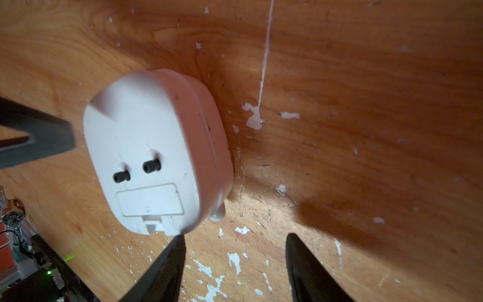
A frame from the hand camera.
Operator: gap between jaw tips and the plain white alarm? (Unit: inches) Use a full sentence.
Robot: Distance from the claw tips to the plain white alarm is estimated at 2.7in.
